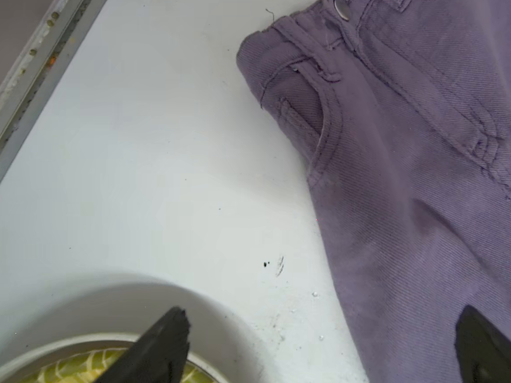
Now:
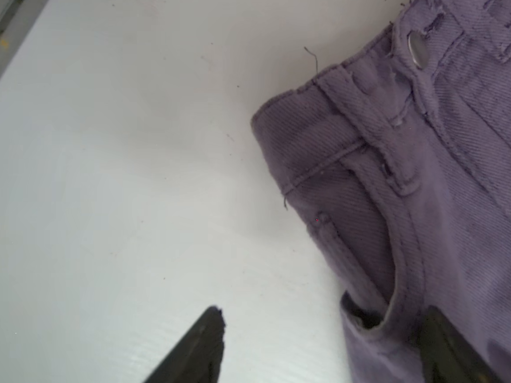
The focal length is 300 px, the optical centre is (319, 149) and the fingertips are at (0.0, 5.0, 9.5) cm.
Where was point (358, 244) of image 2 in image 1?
[303, 108]
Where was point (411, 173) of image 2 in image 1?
[335, 70]
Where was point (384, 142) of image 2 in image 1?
[316, 53]
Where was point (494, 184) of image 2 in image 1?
[403, 87]
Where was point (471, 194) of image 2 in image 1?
[390, 99]
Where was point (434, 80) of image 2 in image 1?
[358, 29]
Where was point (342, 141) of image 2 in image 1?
[291, 55]
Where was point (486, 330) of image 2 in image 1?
[412, 188]
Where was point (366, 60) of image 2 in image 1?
[306, 14]
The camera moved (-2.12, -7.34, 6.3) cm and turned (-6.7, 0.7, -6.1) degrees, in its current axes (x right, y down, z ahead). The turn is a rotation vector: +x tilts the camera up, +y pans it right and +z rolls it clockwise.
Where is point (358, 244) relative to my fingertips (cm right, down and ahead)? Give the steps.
In image 1: (303, 108)
Lens distortion: small
With the camera's turn undone = (303, 108) rotated by (6.7, -0.7, 6.1) degrees = (305, 70)
Parallax in y = 70 − 244 = -174 px
Pixels from centre = 70 − 149 = -79 px
Depth = (focal length × move down − pixels from centre × move ahead) ÷ parallax = (300 × (-7.34) − (-79) × 6.3) ÷ (-174) = (-2202 − (-497.7)) ÷ (-174) = -1704.3 ÷ (-174) = 9.8 cm
Right of the camera ≈ 1.3 cm
Down from the camera ≈ 2.9 cm
From the fingertips = (right, down, depth) − fingertips = (1.3, 2.9, 9.8) − (0.0, 5.0, 9.5) = (1.3, -2.1, 0.3) cm
If I closed now, would that point be between the fingertips? no
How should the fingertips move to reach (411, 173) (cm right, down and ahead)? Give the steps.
In image 1: (335, 70)
Lens distortion: small
With the camera's turn undone = (335, 70) rotated by (6.7, -0.7, 6.1) degrees = (342, 33)
Parallax in y = 33 − 173 = -140 px
Pixels from centre = 33 − 149 = -116 px
Depth = (focal length × move down − pixels from centre × move ahead) ÷ parallax = (300 × (-7.34) − (-116) × 6.3) ÷ (-140) = (-2202 − (-730.8)) ÷ (-140) = -1471.2 ÷ (-140) = 10.5 cm
Right of the camera = (x − centre x) × depth ÷ focal length = (411 − 319) × 10.5 ÷ 300 = 3.2 cm
Down from the camera = (y − centre y) × depth ÷ focal length = (173 − 149) × 10.5 ÷ 300 = 0.8 cm
From the fingertips = (right, down, depth) − fingertips = (3.2, 0.8, 10.5) − (0.0, 5.0, 9.5) = (3.2, -4.2, 1.0) cm
If I closed now, would that point be between the fingertips? no
